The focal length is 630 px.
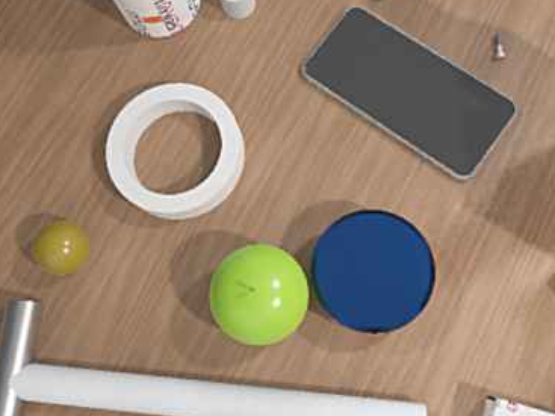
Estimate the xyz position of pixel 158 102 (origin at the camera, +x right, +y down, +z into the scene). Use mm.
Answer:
(-92, -82, 484)

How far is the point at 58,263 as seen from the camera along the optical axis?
0.454m

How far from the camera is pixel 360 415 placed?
0.419 metres

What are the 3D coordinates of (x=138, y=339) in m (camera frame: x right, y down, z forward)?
(-0.102, 0.096, 0.470)

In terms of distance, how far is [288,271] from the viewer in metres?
0.416

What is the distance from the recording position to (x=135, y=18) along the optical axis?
0.493 meters

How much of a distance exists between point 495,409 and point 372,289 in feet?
0.351

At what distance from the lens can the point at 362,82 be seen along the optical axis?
0.488 m

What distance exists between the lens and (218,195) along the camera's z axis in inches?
18.53

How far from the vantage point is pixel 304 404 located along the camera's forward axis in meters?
0.425

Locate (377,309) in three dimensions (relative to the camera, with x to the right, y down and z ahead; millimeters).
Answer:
(66, 67, 423)

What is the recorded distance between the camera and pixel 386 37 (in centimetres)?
49.4

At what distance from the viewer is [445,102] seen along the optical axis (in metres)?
0.478
